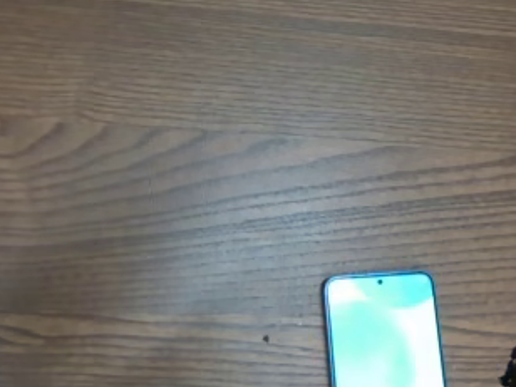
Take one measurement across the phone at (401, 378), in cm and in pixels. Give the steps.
True size ~ 7.3 cm
Edges: (333, 384), (443, 375)
Size in the image = sqrt((443 - 333)**2 + (384 - 375)**2) = 110 px
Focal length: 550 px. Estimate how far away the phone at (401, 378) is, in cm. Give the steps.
Distance = focal length * true size / size in the image = 550 * 7.3 / 110 = 36.5 cm
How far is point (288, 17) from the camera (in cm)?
39.2
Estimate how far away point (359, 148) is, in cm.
38.1
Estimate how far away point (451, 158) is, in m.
0.390
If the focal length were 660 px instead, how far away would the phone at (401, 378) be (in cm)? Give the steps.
Distance = focal length * true size / size in the image = 660 * 7.3 / 110 = 43.8 cm
